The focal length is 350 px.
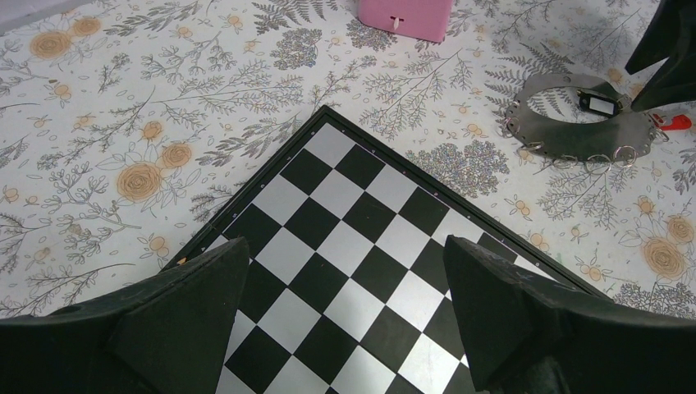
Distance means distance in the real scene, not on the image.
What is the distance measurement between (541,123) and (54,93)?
515 mm

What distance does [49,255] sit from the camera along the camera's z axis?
0.295 m

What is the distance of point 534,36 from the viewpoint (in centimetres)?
44.3

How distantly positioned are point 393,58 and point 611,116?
0.259 metres

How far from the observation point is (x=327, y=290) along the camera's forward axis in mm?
283

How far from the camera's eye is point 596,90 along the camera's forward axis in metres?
0.411

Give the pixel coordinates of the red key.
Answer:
(675, 124)

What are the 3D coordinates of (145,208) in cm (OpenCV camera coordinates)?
(-18.5, 0.7, 31.8)

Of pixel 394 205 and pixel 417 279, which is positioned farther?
pixel 394 205

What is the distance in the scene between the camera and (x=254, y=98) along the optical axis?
0.372 metres

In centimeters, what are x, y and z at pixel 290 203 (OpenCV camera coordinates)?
(-5.2, 0.3, 30.8)

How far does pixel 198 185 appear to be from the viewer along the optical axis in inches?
13.00

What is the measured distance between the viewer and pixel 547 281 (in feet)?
0.310

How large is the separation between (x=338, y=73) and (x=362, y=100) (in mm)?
44

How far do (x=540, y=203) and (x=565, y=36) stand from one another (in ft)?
0.813

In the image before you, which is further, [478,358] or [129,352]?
[478,358]

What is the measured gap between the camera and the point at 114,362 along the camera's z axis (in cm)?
6.7

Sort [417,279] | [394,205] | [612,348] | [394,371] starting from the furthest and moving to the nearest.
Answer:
[394,205], [417,279], [394,371], [612,348]
